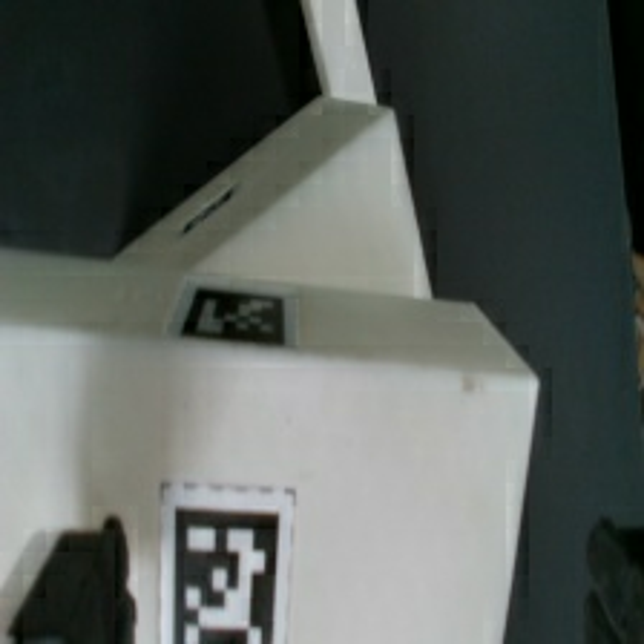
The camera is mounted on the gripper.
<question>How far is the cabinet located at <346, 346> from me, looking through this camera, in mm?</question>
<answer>Roughly 92mm.</answer>
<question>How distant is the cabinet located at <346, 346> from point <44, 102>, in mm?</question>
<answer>Roughly 203mm.</answer>
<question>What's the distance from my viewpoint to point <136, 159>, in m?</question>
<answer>Roughly 0.233m.</answer>
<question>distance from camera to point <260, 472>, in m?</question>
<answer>Roughly 0.088m.</answer>
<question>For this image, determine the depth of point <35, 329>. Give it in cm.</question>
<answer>Roughly 7.9cm.</answer>
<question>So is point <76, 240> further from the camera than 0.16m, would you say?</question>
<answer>Yes.</answer>
